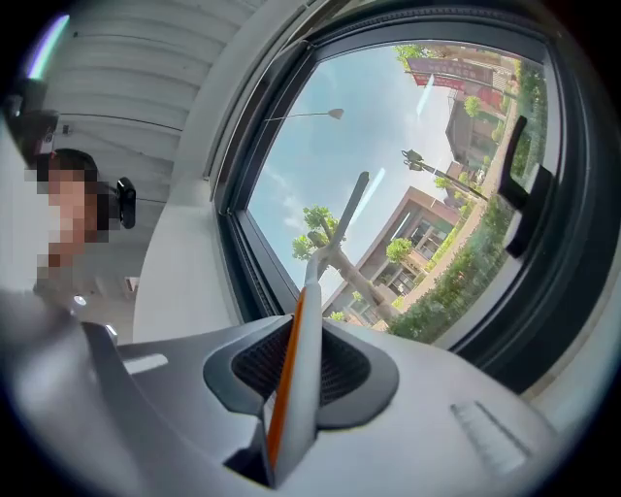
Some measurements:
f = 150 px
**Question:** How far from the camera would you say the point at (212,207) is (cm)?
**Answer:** 66.8

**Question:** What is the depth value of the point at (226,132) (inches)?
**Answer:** 33.1

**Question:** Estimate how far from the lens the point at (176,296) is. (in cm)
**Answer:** 26.2

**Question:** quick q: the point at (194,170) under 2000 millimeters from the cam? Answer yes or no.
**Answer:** yes

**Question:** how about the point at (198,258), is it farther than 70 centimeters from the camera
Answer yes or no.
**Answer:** no

